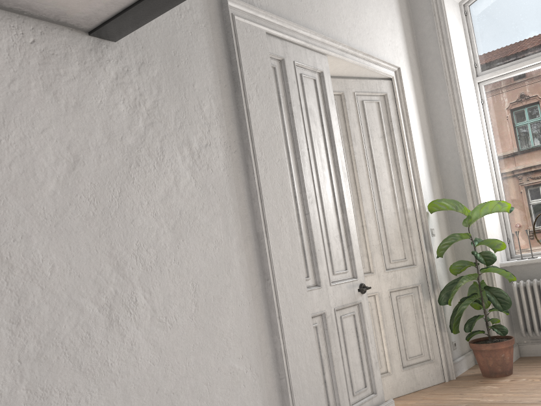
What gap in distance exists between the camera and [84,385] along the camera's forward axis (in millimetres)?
2398

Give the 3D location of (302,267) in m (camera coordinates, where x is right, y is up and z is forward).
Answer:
(0.21, -0.42, 3.72)

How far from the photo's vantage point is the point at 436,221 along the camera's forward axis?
5.53m

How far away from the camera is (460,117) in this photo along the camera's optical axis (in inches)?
224

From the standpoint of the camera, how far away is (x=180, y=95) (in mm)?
3177

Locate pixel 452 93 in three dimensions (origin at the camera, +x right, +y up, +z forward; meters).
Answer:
(1.82, 1.09, 5.73)

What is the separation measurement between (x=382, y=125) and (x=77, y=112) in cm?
323

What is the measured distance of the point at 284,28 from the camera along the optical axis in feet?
13.4

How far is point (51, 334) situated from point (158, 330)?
542mm

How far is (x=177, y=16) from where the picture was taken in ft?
10.8

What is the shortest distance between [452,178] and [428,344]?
1.71m

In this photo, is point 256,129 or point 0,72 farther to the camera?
point 256,129

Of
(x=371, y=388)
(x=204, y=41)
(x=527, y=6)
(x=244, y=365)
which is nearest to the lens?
(x=244, y=365)

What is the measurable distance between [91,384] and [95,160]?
38.9 inches

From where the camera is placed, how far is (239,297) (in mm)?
3212

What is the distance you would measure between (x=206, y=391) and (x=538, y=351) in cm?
391

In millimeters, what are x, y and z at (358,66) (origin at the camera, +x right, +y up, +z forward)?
(749, 1162, 4931)

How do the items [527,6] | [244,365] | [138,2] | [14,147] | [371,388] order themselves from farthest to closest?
[527,6], [371,388], [244,365], [138,2], [14,147]

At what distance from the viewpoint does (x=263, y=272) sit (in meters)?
3.41

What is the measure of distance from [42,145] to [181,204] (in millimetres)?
776

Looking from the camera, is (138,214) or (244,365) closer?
(138,214)

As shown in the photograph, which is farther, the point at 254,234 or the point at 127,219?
the point at 254,234

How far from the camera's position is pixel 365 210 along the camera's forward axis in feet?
16.3
